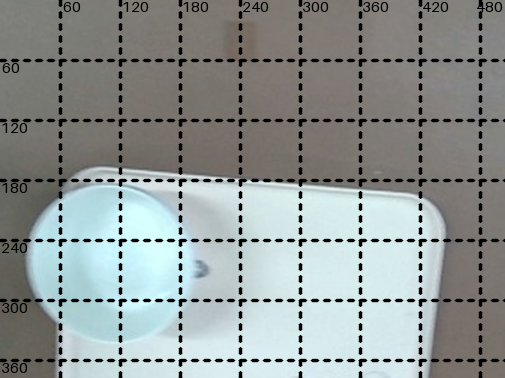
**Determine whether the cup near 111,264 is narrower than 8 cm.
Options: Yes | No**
No

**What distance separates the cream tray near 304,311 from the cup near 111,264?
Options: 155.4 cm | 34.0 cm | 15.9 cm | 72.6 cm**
15.9 cm

